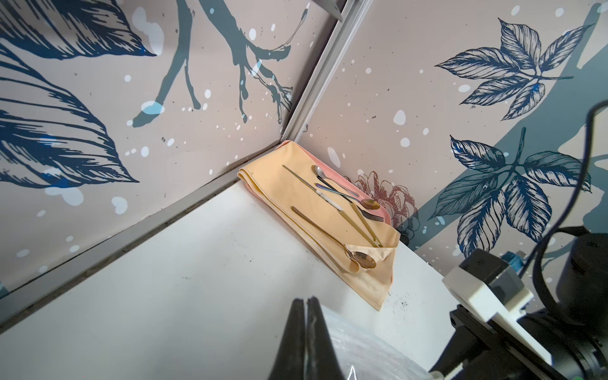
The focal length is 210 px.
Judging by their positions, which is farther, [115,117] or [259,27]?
[259,27]

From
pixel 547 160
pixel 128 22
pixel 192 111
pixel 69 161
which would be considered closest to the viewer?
pixel 128 22

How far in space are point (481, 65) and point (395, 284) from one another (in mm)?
474

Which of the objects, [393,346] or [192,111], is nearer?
[192,111]

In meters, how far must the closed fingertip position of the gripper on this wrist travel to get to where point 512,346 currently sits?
0.213

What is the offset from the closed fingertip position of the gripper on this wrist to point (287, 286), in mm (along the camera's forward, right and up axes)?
(257, -26, -106)

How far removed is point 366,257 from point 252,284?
25.3 centimetres

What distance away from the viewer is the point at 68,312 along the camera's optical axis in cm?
21.8

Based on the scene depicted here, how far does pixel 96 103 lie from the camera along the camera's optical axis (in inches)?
8.36

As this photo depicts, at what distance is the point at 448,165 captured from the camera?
544mm

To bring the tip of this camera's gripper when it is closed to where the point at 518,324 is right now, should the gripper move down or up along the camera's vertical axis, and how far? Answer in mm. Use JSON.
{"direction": "down", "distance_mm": 53}

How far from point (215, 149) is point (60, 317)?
0.296 m

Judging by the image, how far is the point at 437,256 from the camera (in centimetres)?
65.3

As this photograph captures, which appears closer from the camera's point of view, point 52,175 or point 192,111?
point 52,175

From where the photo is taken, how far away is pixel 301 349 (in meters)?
0.068

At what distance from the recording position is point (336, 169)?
0.676 meters

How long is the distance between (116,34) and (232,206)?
0.890ft

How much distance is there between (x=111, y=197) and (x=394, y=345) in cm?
49.3

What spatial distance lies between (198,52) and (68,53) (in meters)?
0.132

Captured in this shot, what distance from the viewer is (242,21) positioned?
307 millimetres

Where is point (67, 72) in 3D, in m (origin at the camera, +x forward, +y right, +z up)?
(0.182, -0.202, 0.090)

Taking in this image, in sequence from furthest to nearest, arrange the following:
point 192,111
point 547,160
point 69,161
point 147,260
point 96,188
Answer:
point 547,160
point 192,111
point 147,260
point 96,188
point 69,161

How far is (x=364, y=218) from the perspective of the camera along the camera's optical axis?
0.574 metres

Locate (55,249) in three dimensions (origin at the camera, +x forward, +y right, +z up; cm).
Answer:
(24.6, -28.7, -6.9)

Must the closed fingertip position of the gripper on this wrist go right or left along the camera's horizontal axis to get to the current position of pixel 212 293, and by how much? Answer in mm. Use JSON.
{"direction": "left", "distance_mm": 125}

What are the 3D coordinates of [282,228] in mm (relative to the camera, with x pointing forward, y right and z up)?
(429, -40, -80)

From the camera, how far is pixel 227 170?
48.7 centimetres
